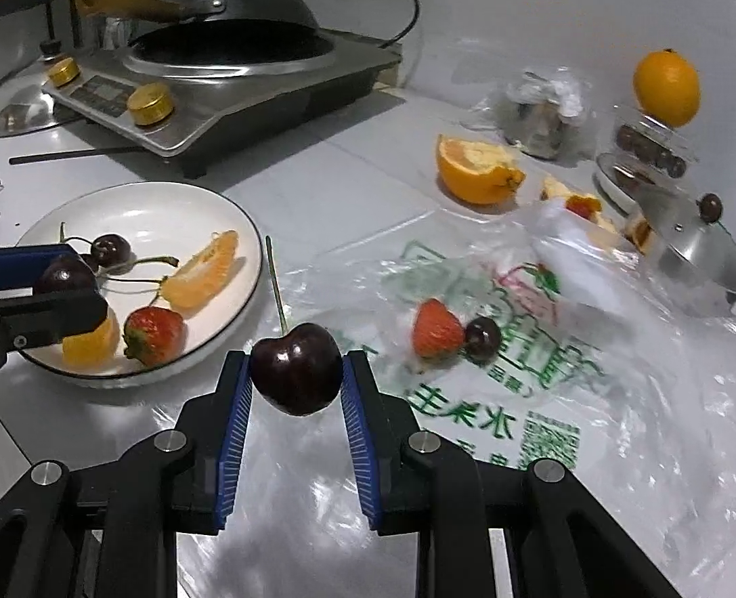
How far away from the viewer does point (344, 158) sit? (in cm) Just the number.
43.0
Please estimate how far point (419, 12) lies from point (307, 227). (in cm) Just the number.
43.7
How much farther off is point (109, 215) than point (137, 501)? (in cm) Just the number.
21.9
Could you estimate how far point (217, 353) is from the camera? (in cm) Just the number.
23.1
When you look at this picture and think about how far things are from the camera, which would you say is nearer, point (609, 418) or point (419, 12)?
point (609, 418)
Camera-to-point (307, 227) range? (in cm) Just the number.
33.6
